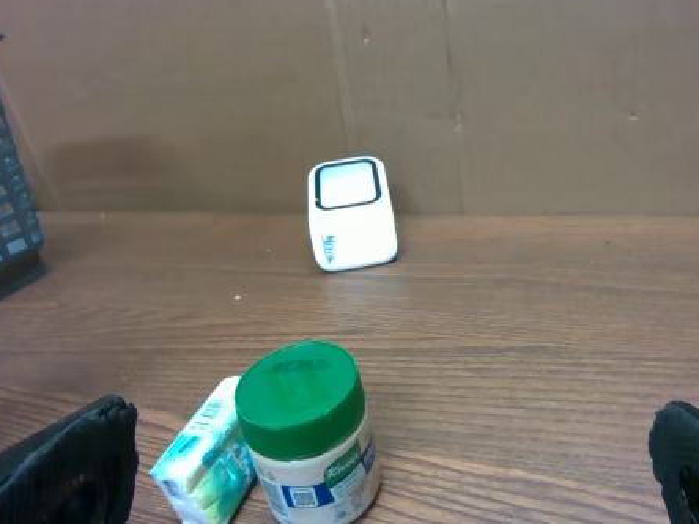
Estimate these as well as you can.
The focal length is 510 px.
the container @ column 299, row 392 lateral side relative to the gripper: left
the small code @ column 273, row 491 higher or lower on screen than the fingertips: lower
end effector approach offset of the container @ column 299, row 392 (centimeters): 13
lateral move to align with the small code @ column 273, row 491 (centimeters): 7 to the left
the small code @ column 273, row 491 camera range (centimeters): 26
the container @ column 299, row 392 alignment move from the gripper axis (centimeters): 6 to the left, then 11 down
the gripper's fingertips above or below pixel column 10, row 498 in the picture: above
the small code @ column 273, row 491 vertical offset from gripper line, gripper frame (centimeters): 16 down
